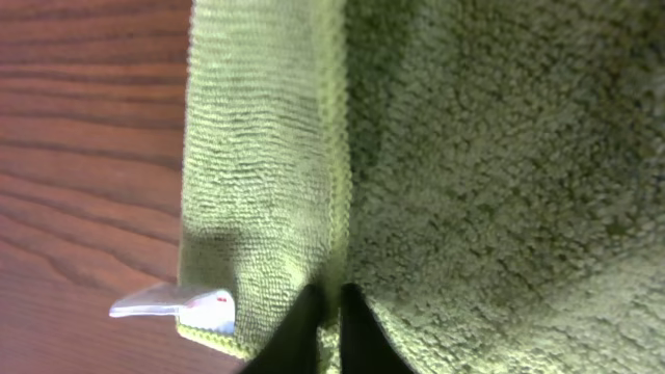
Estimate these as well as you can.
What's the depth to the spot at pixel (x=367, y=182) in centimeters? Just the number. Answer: 8.9
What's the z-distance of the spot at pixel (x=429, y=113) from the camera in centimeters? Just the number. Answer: 7.9
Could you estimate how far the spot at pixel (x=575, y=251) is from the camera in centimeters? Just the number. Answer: 7.9
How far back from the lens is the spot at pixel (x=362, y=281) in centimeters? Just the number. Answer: 9.8
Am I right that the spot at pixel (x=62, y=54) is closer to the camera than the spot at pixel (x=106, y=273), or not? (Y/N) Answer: Y
